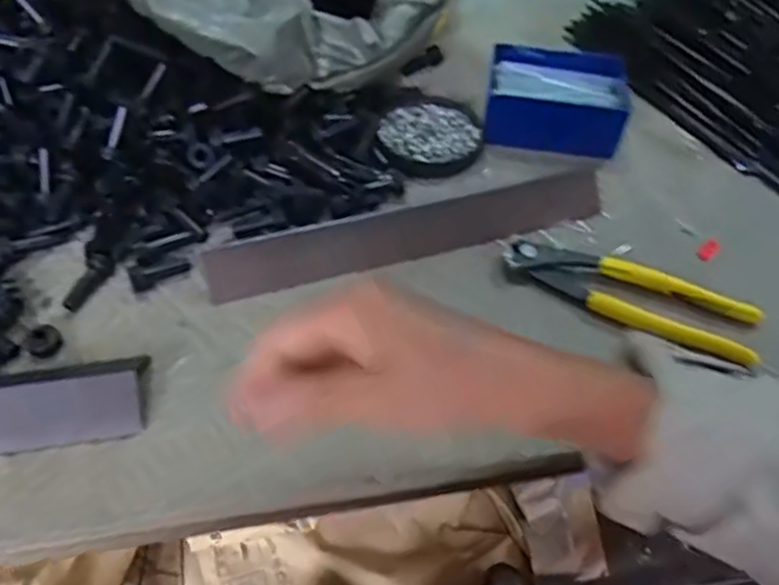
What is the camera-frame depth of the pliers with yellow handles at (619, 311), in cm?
41.1
